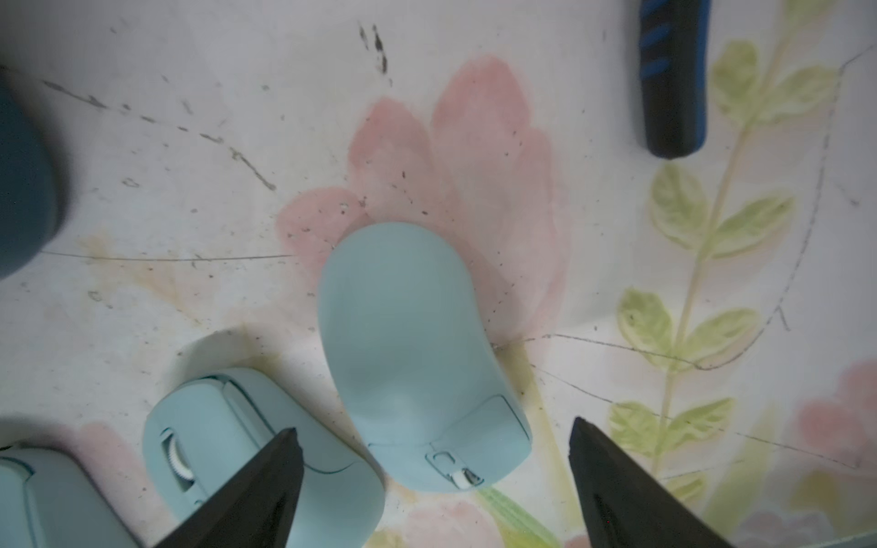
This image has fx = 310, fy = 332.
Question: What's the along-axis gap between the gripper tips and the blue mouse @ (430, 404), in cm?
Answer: 0.5 cm

